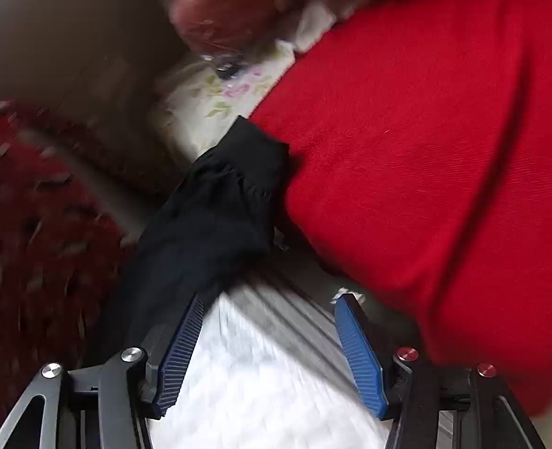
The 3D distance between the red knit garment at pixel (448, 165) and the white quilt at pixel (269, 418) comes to 19.7 centimeters.
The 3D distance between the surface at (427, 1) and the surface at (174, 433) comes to 45.1 centimeters.
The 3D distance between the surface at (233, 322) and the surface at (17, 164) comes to 32.0 centimeters.
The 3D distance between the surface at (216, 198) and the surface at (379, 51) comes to 20.0 centimeters.
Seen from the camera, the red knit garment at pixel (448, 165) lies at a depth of 15.5 centimeters.
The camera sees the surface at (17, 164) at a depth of 24.3 centimeters.
